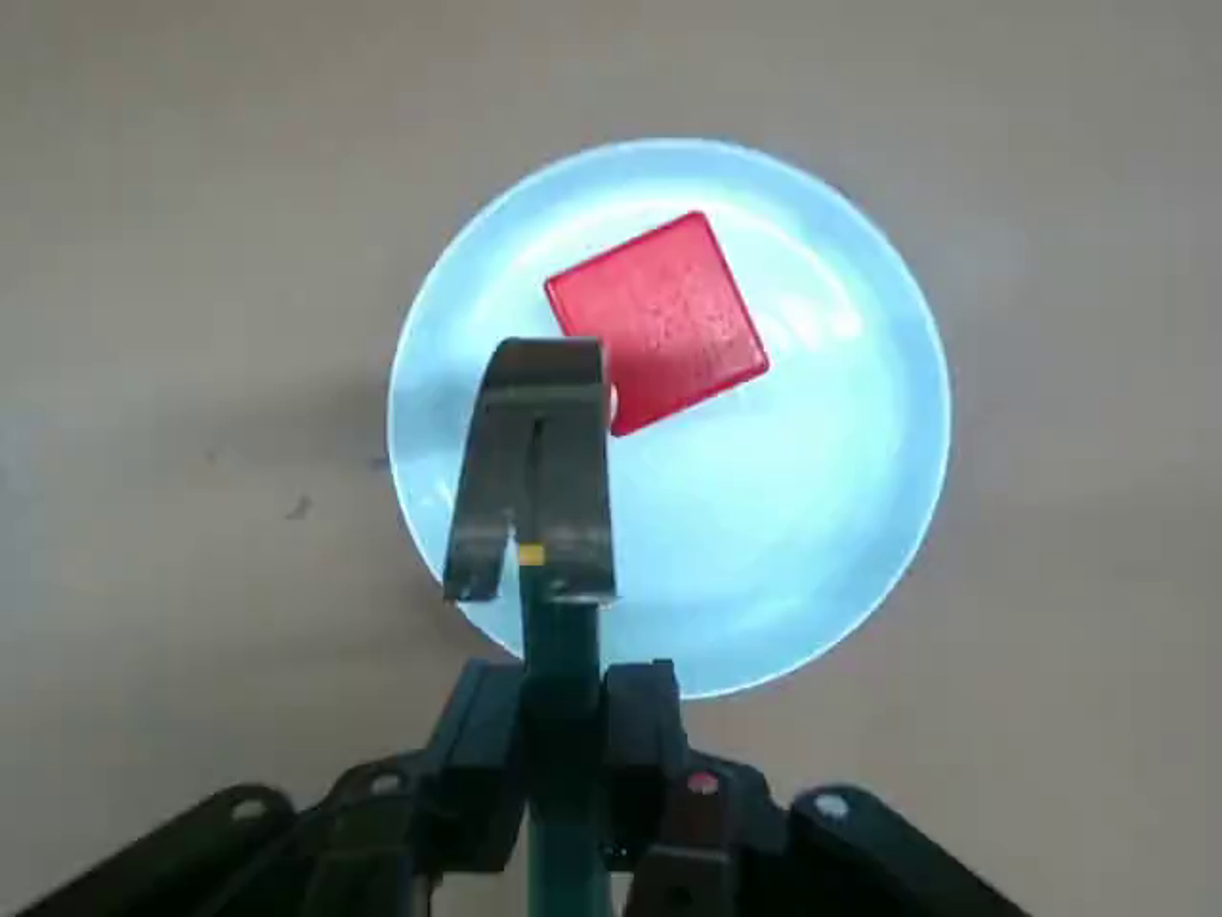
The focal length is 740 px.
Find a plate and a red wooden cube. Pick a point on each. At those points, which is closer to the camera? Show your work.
Plate: pixel (802, 516), depth ≈ 26.2 cm
Red wooden cube: pixel (661, 323), depth ≈ 21.2 cm
Depths: 21.2 < 26.2
Closer: red wooden cube
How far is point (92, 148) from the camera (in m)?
0.254
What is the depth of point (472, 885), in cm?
28.8
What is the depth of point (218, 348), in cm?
26.2
